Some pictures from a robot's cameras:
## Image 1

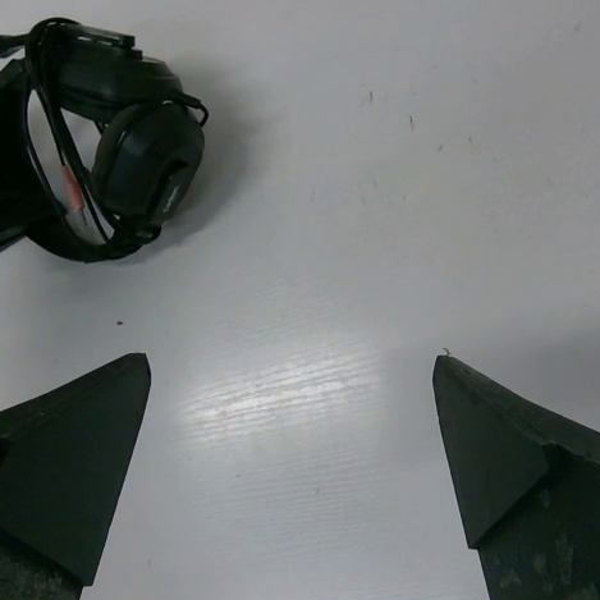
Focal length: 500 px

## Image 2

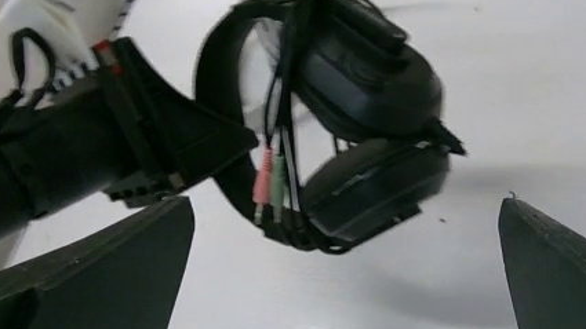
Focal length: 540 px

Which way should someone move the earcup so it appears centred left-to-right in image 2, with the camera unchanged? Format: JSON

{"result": "left"}

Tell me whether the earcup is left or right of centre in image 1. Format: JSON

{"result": "left"}

